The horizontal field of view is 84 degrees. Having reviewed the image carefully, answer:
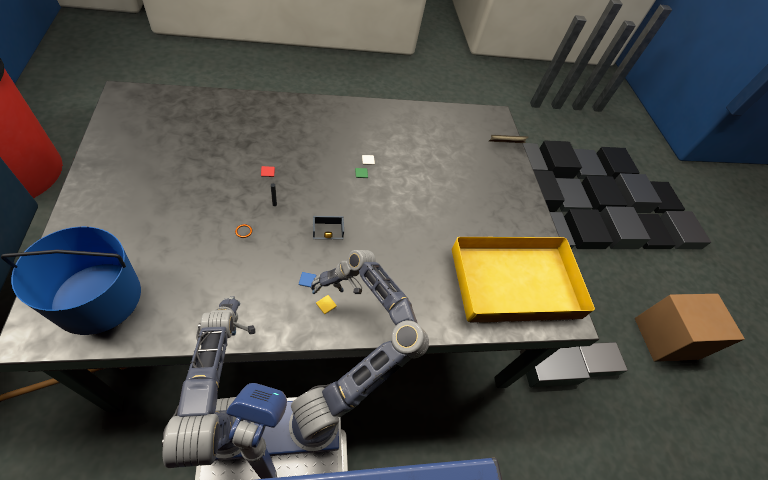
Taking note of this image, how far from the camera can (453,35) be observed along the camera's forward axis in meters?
4.59

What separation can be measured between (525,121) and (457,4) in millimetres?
1816

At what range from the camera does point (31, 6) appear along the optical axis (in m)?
3.42

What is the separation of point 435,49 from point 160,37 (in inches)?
101.51

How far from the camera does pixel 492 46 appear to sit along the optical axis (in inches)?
170.43

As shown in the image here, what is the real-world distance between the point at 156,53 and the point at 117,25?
0.54m

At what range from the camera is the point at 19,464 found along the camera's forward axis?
194.1cm

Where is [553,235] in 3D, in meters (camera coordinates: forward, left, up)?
(2.050, -0.808, 0.021)

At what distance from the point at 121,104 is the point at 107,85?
0.550ft

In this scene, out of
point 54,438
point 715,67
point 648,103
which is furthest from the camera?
point 648,103

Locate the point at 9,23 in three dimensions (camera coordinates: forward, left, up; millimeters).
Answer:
(3166, 2758, 1594)

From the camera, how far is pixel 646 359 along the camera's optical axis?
272.6cm

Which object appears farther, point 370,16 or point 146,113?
point 370,16

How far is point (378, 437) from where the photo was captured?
223.1cm

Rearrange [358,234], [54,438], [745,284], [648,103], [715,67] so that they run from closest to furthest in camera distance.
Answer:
1. [358,234]
2. [54,438]
3. [745,284]
4. [715,67]
5. [648,103]

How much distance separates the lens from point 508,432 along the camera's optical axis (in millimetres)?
2344

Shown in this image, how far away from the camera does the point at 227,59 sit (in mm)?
3791

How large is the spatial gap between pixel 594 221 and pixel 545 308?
171.3 cm

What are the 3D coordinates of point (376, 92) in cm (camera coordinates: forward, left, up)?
(384.4, 6.7, 131.9)

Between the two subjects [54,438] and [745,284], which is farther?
[745,284]

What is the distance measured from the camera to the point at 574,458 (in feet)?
7.61

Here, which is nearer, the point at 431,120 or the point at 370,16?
the point at 431,120

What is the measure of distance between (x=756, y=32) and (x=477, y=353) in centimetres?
325.6
